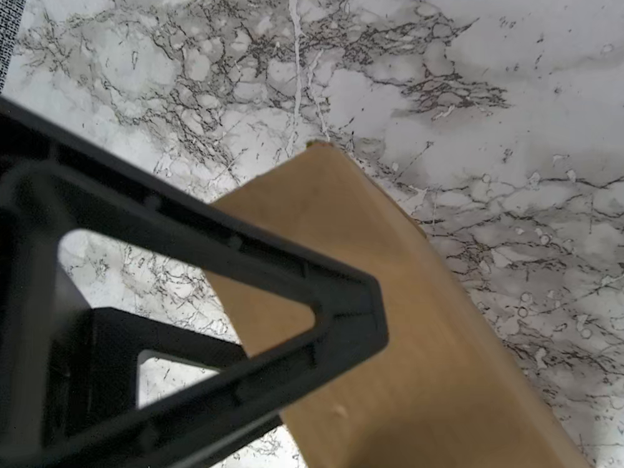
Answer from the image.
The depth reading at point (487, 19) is 26.5 centimeters.
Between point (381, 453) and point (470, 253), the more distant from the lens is point (470, 253).
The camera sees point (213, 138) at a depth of 36.7 centimeters.
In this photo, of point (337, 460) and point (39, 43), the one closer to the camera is point (337, 460).
